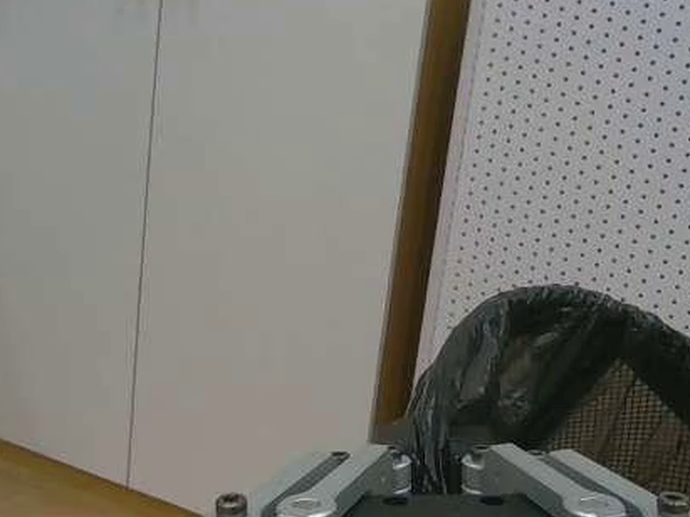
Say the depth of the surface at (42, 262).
about 102.8 cm

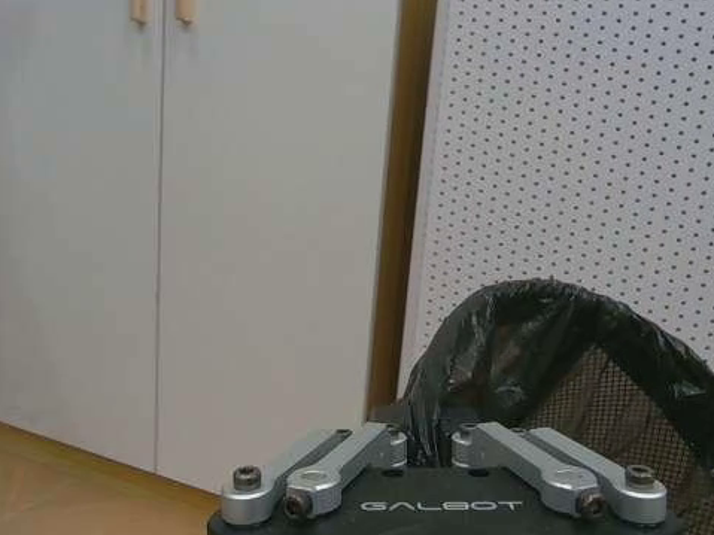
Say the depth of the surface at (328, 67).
about 78.4 cm

